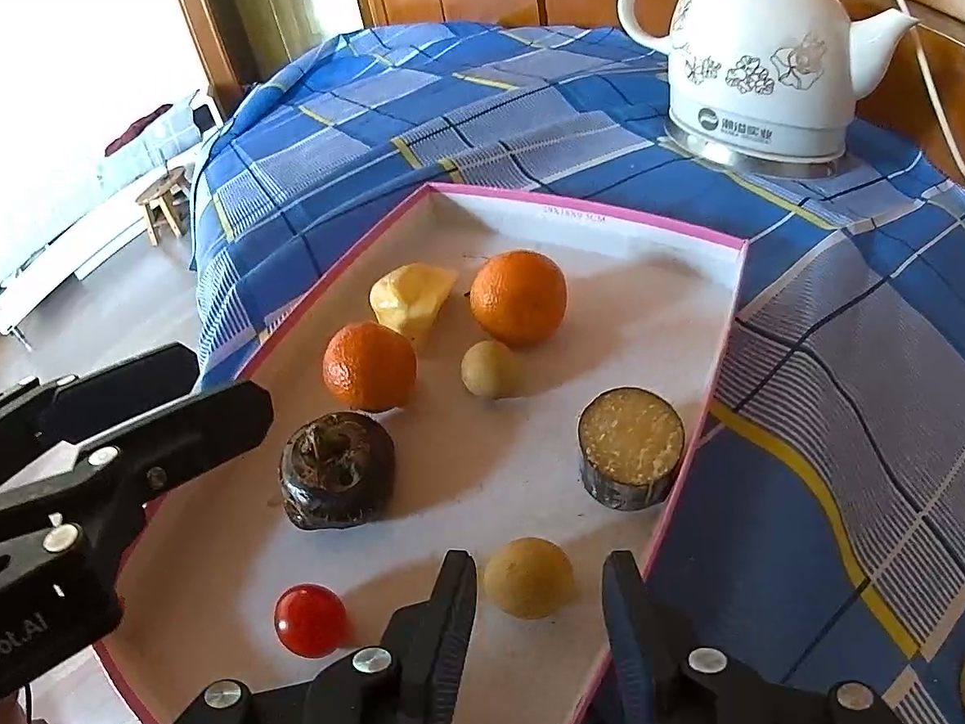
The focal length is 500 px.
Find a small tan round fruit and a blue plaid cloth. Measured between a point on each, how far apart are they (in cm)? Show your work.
Small tan round fruit: at (529, 577), depth ~ 14.5 cm
Blue plaid cloth: at (917, 433), depth ~ 18.2 cm
Gap across the image ~ 18.1 cm
Depth gap = 18.2 - 14.5 = 3.7 cm
Distance = sqrt(gap across the image**2 + depth gap**2) = sqrt(18.1**2 + 3.7**2) = 18.5 cm
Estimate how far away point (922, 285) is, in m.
0.23
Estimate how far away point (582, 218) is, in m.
0.24
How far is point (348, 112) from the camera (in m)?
0.47
